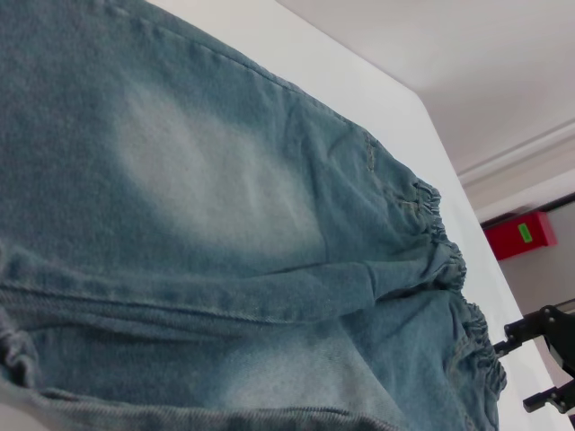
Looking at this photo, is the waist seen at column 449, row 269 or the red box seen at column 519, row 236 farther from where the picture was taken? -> Looks like the red box.
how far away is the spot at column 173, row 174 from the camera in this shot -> Estimated at 28.9 cm.
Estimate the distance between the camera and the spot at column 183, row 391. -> The camera is 22.7 cm from the spot at column 183, row 391.
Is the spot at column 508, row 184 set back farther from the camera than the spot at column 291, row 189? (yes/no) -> yes
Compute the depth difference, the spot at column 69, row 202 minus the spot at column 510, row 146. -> Roughly -114.9 cm.
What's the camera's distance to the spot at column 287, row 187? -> Its depth is about 37.9 cm.
